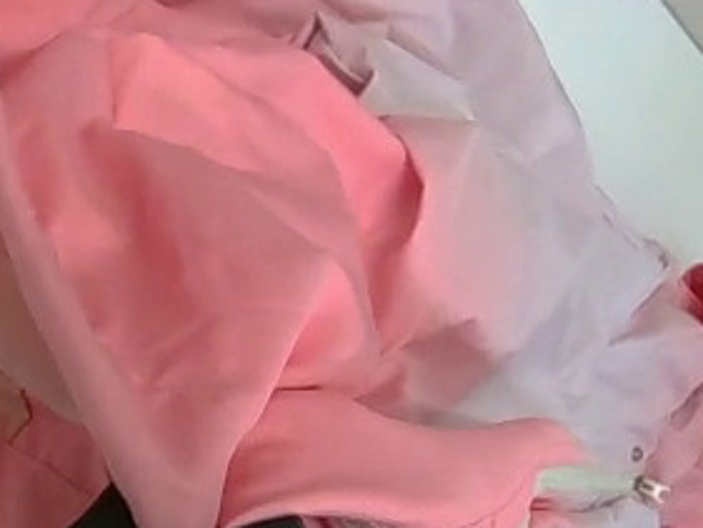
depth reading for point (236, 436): 133 mm.
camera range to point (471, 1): 498 mm.
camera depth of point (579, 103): 684 mm.
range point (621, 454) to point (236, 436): 552 mm.
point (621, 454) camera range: 643 mm.
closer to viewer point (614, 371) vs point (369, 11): Point (369, 11).
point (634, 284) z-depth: 618 mm.
